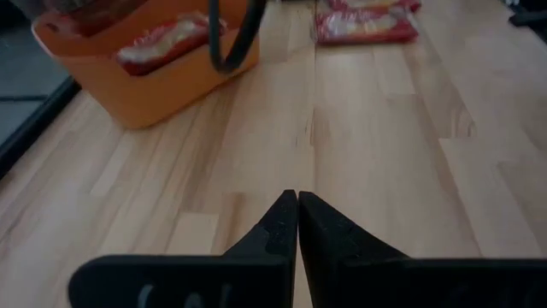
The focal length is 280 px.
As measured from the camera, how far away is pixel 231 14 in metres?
0.449

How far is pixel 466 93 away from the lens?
35.8cm

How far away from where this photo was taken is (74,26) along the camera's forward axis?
0.370 meters

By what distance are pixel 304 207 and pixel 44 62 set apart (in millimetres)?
2981

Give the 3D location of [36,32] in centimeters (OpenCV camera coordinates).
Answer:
(-29.0, -15.2, 33.2)

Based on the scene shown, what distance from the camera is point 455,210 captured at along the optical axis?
0.838ft

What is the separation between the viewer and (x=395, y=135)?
32.3 centimetres

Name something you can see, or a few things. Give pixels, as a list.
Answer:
- cable (214, 34)

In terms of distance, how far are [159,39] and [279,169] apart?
0.249 meters

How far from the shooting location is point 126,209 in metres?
0.294

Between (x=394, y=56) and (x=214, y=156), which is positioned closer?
(x=214, y=156)

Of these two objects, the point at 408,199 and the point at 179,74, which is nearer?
the point at 408,199

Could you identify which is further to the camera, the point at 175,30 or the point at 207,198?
the point at 175,30

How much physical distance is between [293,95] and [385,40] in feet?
0.659

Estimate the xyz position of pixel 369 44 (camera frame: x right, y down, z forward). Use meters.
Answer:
(0.157, -0.189, 0.460)

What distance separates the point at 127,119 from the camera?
1.161 ft

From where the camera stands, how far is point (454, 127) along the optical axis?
322mm

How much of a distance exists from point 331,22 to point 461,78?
0.786 ft
